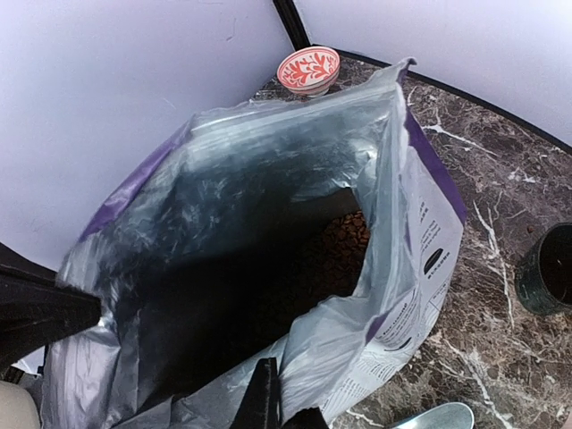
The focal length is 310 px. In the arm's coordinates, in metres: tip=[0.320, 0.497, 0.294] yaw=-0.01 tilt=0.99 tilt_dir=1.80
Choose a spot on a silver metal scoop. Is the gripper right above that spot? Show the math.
Silver metal scoop: at (453, 415)
Going straight down, the gripper lands at: (360, 366)
Offset right in the image ≈ 0.097 m
Offset up in the image ≈ -0.062 m
Image right, in the arm's axes = (cos(yaw), sin(yaw)) = (cos(-0.01), sin(-0.01)) = (1.000, -0.010)
Image up, in the arm's axes = (-sin(yaw), cos(yaw)) = (0.010, 1.000)
Move = offset right * image right + offset up * image up = 0.097 * (1.000, -0.010) + (-0.062) * (0.010, 1.000) = (0.096, -0.063) m
Target = tip + move = (0.320, 0.497) + (0.096, -0.063) = (0.416, 0.434) m
Length of the move = sqrt(0.096^2 + (-0.063)^2) = 0.115 m
Lined up (within 0.02 m)? 0.115 >= 0.02, so no
